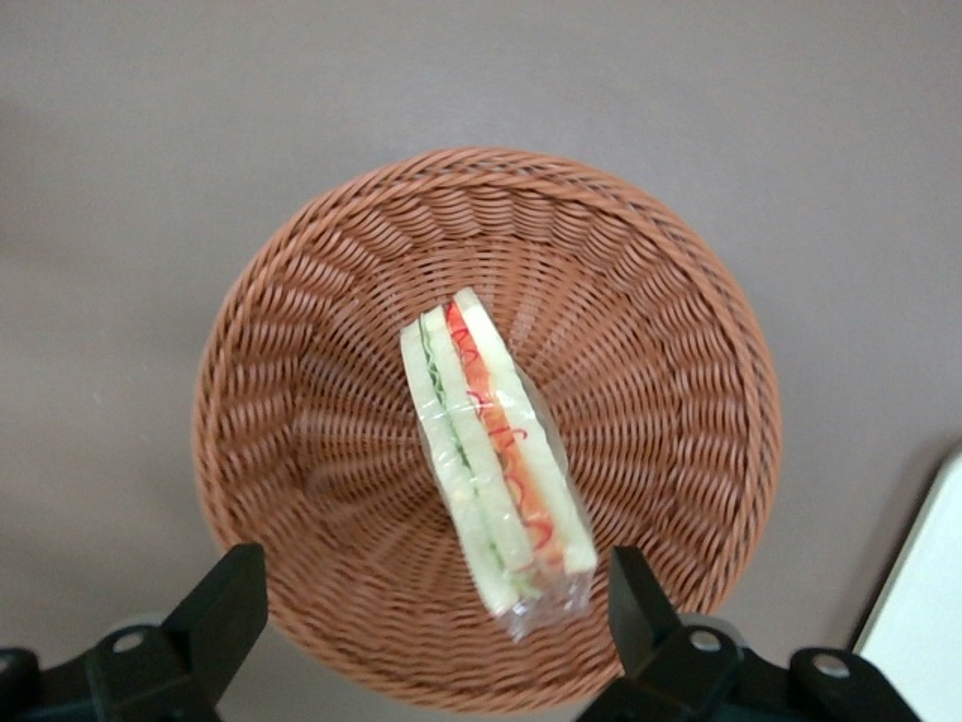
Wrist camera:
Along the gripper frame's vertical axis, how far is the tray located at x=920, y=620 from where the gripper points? down 13.5cm
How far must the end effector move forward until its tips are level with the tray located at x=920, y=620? around 17.5cm
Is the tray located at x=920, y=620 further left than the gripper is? no
